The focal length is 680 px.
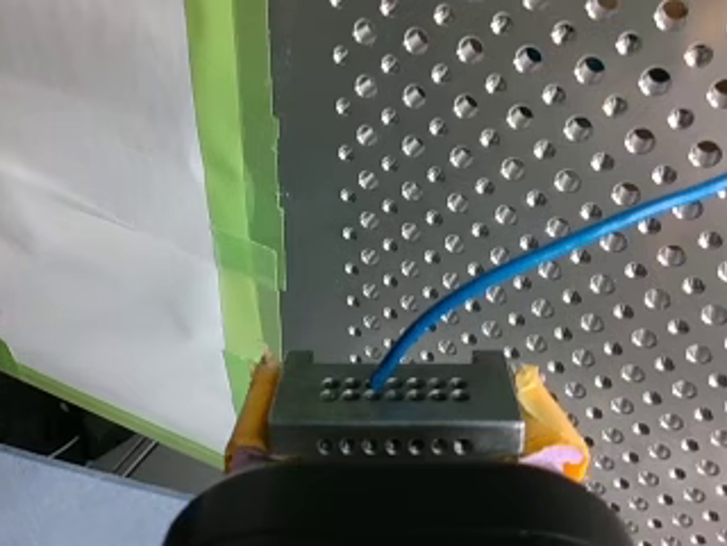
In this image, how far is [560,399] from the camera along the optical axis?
1.006 feet

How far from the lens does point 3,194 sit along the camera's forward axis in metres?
0.46

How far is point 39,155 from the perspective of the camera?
408 millimetres

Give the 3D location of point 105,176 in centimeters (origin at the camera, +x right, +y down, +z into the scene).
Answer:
(-14.1, -5.3, 38.1)

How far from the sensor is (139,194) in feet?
1.22

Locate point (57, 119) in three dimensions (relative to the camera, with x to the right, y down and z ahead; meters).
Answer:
(-0.164, -0.082, 0.376)

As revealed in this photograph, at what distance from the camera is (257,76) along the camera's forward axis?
0.925ft

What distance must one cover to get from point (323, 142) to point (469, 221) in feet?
0.23

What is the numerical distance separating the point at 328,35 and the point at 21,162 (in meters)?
0.26

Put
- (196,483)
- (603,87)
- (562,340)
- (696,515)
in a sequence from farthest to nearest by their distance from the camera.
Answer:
(196,483) > (696,515) > (562,340) > (603,87)

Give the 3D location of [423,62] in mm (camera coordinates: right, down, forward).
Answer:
(21, -74, 244)

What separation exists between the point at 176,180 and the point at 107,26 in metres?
0.07

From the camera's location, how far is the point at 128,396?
519 mm

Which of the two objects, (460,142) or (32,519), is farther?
(32,519)

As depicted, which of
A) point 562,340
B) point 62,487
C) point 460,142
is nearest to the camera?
point 460,142

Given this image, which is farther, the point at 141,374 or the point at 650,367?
the point at 141,374

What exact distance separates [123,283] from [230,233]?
12.0 centimetres

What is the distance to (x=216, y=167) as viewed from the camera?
1.062ft

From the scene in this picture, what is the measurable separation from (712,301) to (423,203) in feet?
0.37

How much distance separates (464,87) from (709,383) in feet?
0.49

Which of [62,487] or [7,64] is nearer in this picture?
[7,64]

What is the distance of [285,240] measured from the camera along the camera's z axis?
331mm

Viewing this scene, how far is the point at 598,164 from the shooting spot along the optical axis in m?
0.23
